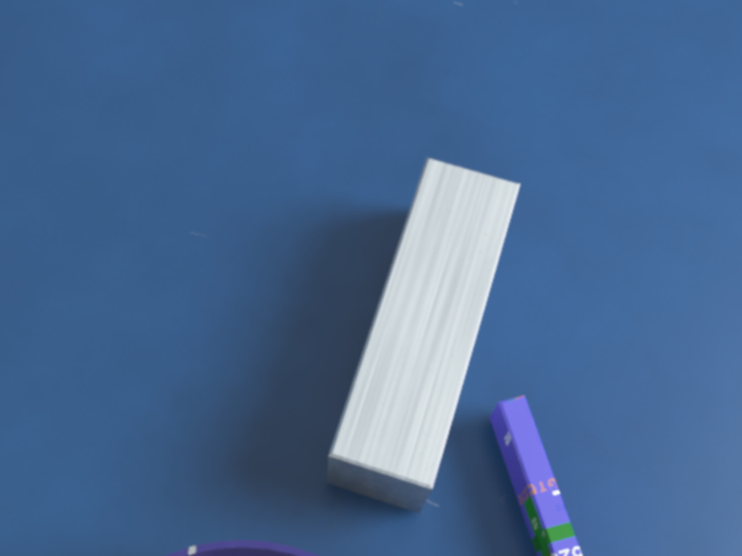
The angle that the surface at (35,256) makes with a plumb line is 90°.
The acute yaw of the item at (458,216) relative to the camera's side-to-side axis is 73°.
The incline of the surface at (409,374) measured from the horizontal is 0°.
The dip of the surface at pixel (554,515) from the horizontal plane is 0°.
